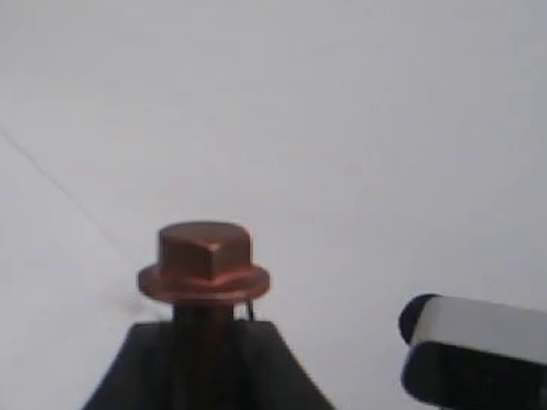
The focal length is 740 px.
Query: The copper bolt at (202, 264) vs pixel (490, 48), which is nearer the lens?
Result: The copper bolt at (202, 264).
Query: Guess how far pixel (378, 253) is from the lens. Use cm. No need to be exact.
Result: 59 centimetres.
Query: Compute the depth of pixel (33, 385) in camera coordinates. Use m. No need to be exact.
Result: 0.49 metres.
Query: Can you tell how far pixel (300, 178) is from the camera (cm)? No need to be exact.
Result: 59 centimetres.
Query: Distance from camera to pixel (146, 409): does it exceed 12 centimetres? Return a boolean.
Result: False
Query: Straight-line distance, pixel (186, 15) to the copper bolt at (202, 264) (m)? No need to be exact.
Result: 0.48 metres.
